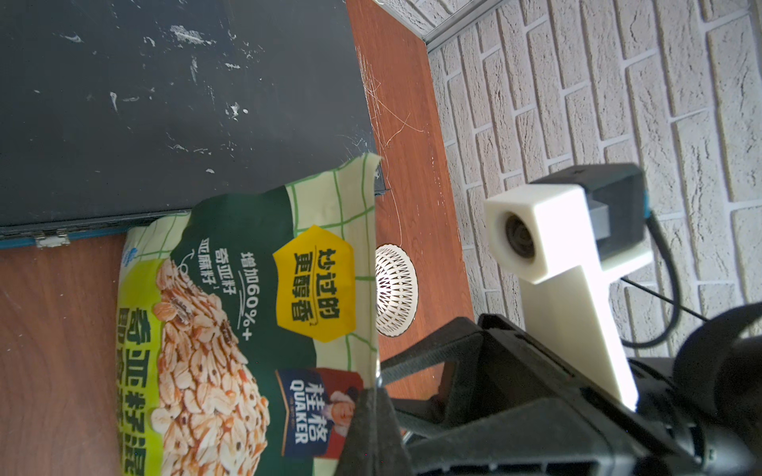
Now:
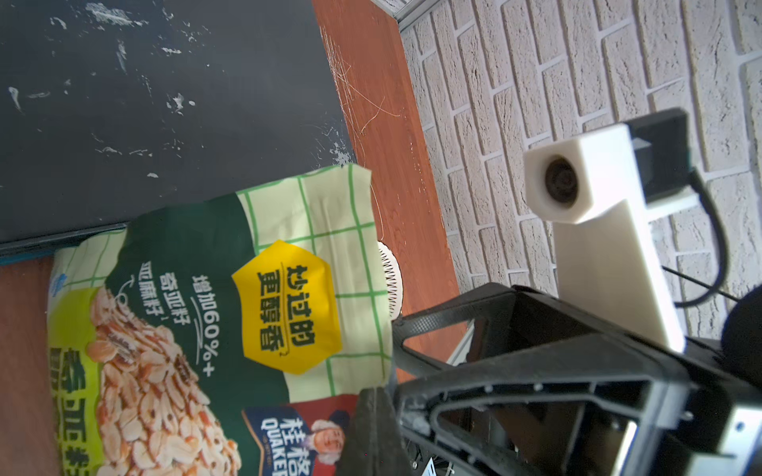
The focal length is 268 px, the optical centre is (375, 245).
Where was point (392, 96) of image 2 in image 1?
[417, 112]
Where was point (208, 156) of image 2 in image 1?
[255, 158]
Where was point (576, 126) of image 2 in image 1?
[597, 150]
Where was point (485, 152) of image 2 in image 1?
[505, 170]
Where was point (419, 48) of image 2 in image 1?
[445, 68]
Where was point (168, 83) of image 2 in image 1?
[227, 93]
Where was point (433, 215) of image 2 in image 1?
[450, 228]
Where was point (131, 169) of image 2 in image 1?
[194, 165]
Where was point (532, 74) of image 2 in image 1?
[555, 98]
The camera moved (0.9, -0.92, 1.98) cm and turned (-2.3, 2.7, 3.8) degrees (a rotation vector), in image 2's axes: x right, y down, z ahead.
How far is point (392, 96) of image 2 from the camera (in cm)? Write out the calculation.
Match in image 1: (417, 112)
Lens distortion: small, but non-square pixels can throw off triangulation
Depth by eye ≈ 55.5 cm
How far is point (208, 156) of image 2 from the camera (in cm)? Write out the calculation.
Match in image 1: (255, 158)
Lens distortion: small
With the camera's turn undone = (255, 158) rotated by (2.3, -2.7, -3.8) degrees = (232, 153)
Shift in x = 232 - 208 = 24 px
Pixels from centre = 232 - 375 = -143 px
Depth = (focal length × move right - pixels from centre × move ahead) / shift = (268 × 0.9 - (-143) × 1.98) / 24 = (241.2 - (-283.14)) / 24 = 524.34 / 24 = 21.8 cm
